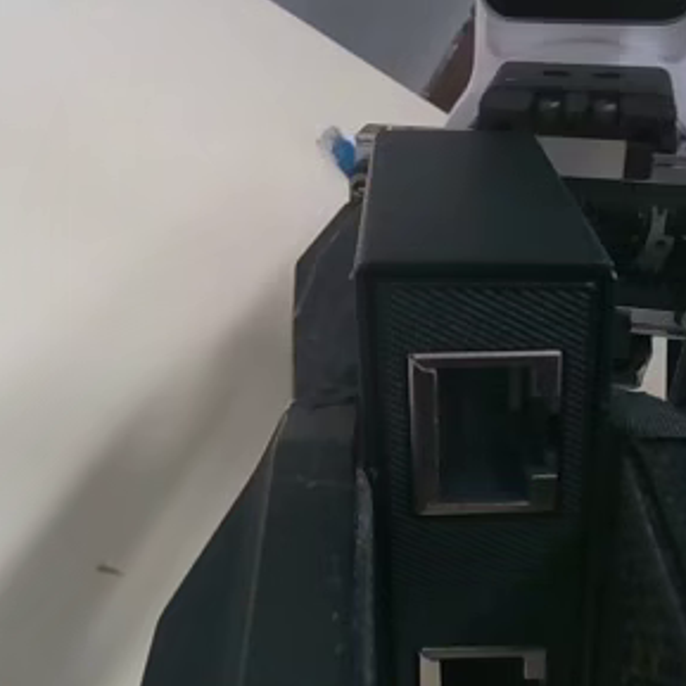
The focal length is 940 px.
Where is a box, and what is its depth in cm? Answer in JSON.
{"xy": [487, 464], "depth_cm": 8.2}
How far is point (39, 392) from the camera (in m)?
0.286
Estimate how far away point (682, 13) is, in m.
0.164
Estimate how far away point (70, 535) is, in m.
0.251
